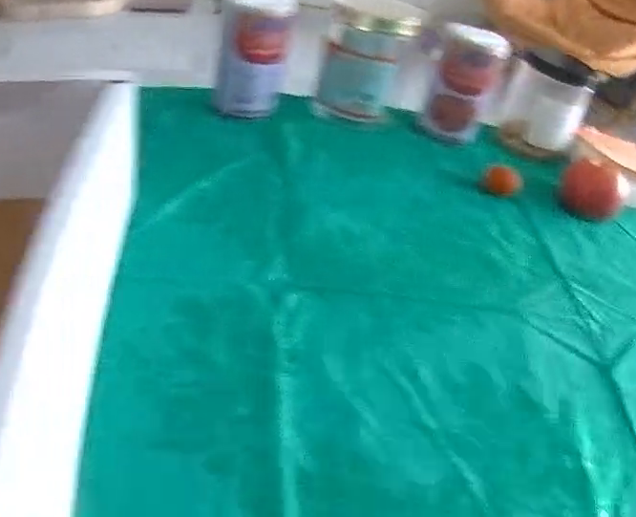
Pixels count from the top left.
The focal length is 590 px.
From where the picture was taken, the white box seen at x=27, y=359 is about 0.19 metres away.
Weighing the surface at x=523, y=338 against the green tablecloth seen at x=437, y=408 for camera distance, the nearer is the green tablecloth seen at x=437, y=408.
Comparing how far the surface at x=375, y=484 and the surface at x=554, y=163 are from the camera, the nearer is the surface at x=375, y=484.
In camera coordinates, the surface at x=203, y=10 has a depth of 2.43 metres.
